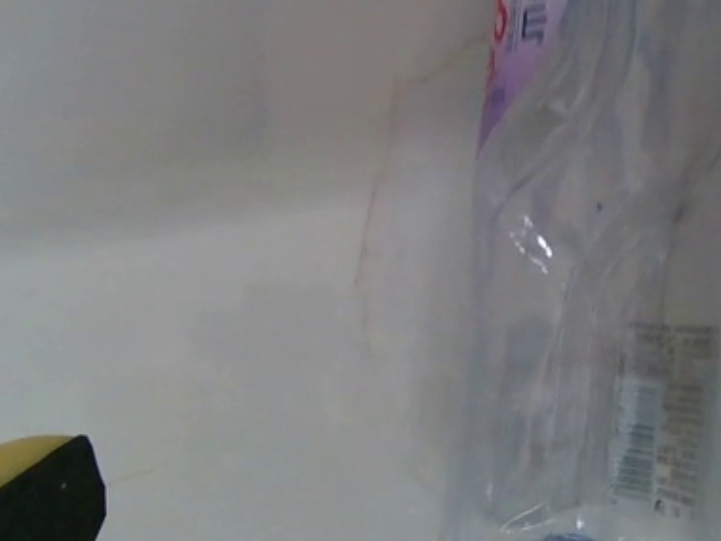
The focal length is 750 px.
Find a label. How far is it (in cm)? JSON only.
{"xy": [668, 362], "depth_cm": 18.8}
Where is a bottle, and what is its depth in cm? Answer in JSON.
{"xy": [583, 505], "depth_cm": 17.7}
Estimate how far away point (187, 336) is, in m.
0.163
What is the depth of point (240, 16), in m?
0.176
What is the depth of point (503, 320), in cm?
18.0
